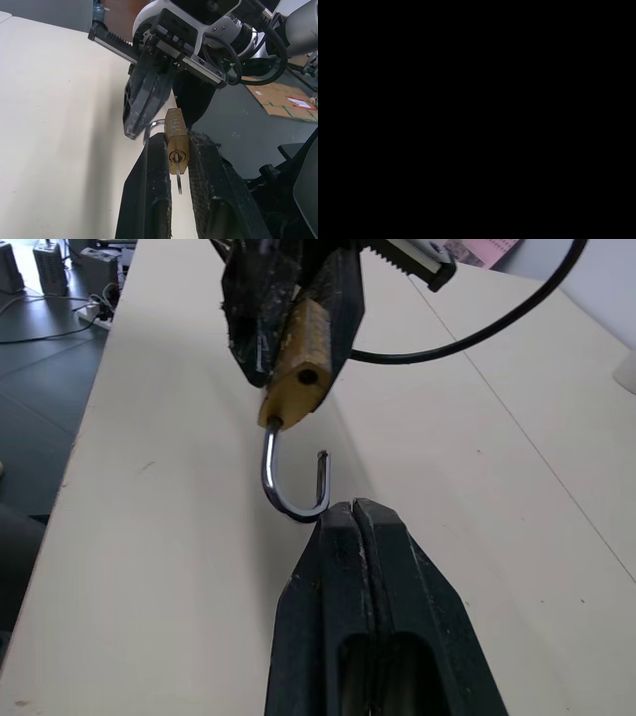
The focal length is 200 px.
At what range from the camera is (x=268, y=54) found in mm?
287

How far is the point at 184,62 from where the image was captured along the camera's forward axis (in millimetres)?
146

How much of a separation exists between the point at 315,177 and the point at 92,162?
0.317 metres

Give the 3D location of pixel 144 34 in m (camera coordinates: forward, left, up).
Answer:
(0.158, 0.011, 0.071)

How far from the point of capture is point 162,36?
13.5cm

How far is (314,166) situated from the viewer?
290 mm

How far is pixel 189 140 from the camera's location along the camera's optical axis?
89 mm

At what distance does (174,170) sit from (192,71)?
0.087 meters

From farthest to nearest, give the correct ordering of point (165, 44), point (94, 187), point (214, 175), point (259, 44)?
point (259, 44) > point (94, 187) > point (165, 44) > point (214, 175)

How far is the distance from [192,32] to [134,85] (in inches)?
2.41

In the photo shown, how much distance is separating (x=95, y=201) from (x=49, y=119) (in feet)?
0.441

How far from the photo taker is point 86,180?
0.711ft

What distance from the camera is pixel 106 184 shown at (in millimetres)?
219

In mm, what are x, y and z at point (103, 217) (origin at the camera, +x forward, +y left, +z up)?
(194, 55, -96)

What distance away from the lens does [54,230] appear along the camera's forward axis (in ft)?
0.574

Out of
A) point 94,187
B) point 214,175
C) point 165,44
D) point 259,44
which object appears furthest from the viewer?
point 259,44

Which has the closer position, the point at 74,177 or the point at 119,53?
the point at 119,53

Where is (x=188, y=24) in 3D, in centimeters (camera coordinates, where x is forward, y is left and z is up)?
(14.6, -2.2, 7.2)

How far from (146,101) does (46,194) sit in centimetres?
15.1

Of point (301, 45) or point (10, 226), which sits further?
point (301, 45)

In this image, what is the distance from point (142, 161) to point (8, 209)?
180 millimetres

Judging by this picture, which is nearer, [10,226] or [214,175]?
[214,175]

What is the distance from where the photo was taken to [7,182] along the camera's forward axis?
0.635 feet
